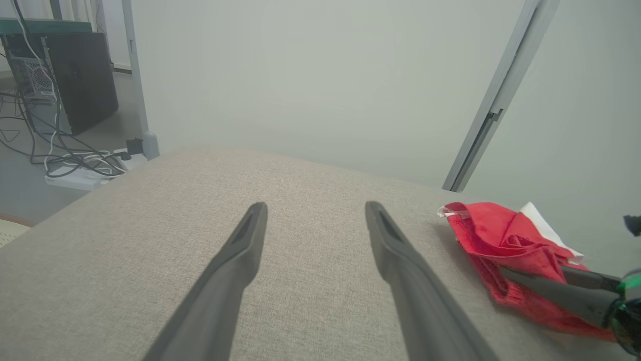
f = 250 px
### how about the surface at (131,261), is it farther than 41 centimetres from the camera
no

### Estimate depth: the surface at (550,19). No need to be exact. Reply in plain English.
Looks like 54 centimetres.

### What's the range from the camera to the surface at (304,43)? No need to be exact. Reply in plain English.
About 62 centimetres from the camera.

